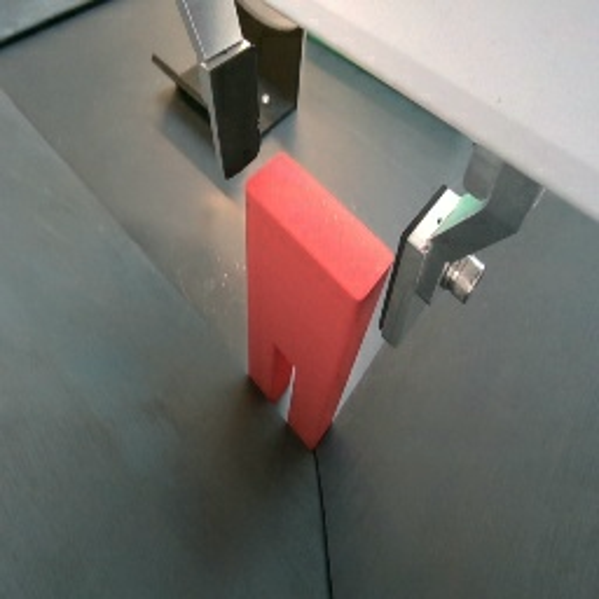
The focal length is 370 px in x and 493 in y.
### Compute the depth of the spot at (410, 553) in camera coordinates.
Looks like 16.4 cm.

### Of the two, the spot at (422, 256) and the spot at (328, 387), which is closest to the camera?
the spot at (422, 256)

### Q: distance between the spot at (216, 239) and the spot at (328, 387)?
Around 18.7 cm.

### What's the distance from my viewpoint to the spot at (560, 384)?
Close to 17.7 cm.

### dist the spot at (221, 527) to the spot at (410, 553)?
I'd say 8.6 cm.

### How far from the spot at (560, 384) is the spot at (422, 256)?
It comes to 12.0 cm.

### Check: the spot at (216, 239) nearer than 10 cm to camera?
no

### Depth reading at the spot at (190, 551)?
It's 14.6 cm away.

